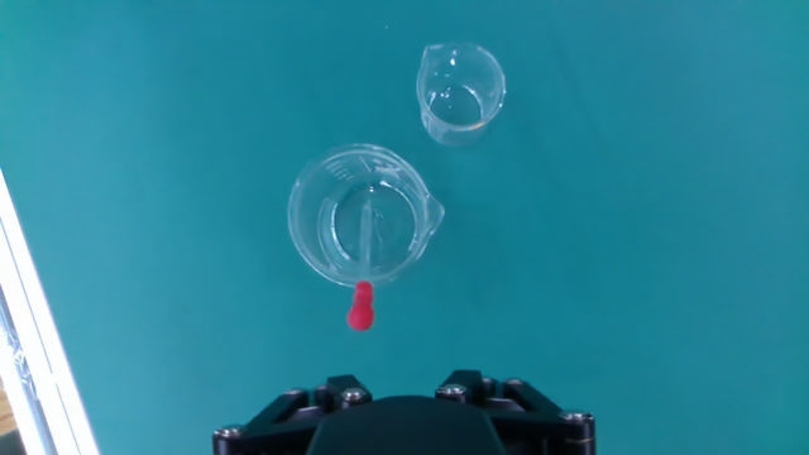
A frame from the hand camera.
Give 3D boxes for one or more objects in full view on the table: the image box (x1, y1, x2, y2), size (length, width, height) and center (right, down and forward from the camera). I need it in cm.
- small glass beaker: [417, 43, 506, 145], [8.1, 6.0, 6.9], [4.1, -10.4, 42.4] cm

